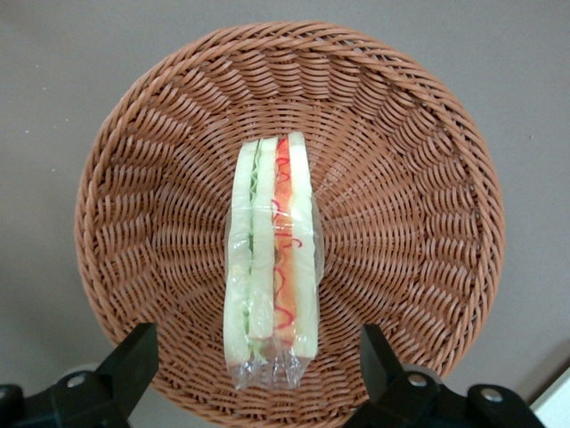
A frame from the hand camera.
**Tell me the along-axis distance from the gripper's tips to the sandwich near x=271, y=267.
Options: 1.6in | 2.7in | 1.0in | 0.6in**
1.0in

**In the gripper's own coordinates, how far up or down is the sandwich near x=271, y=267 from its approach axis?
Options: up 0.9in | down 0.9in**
up 0.9in

